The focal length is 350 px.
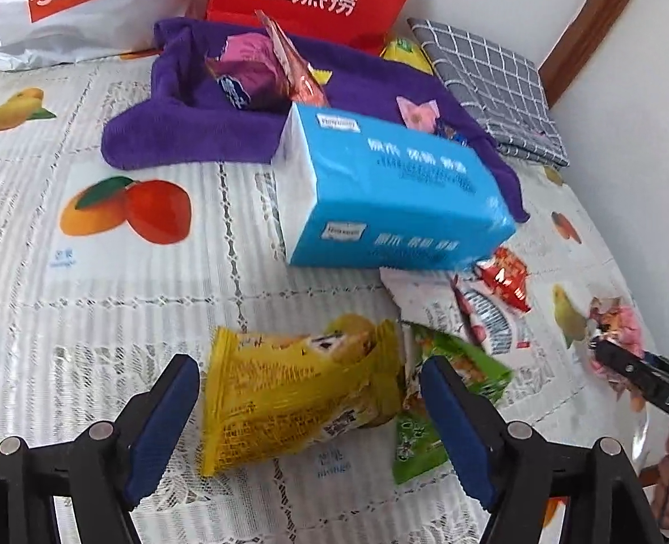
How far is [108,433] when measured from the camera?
63 millimetres

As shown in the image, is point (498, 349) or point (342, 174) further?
point (498, 349)

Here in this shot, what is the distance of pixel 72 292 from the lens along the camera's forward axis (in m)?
0.141

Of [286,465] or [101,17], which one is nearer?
[286,465]

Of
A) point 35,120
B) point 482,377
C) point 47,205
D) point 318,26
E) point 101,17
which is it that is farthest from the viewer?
point 318,26

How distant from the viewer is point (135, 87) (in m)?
0.240

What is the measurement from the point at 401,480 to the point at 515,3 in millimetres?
731

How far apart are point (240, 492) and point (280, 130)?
21.5 centimetres

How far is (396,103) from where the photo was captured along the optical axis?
0.376m

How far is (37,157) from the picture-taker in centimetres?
16.9

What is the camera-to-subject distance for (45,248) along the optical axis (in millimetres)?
144

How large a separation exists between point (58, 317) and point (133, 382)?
0.172ft

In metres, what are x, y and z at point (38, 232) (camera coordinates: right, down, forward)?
(-0.169, -0.023, 0.147)

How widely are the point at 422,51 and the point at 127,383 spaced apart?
1.732 feet

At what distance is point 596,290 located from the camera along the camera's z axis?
1.146 ft

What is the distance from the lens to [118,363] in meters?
0.135

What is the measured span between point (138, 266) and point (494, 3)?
675 mm

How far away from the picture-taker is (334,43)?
355mm

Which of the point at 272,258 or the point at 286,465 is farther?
the point at 272,258

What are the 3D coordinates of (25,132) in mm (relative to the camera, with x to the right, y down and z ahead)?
(-238, -109, 174)

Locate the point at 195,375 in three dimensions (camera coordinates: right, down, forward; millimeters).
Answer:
(-46, 35, 106)

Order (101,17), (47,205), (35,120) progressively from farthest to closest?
(101,17), (35,120), (47,205)

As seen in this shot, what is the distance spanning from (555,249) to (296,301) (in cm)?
32.4
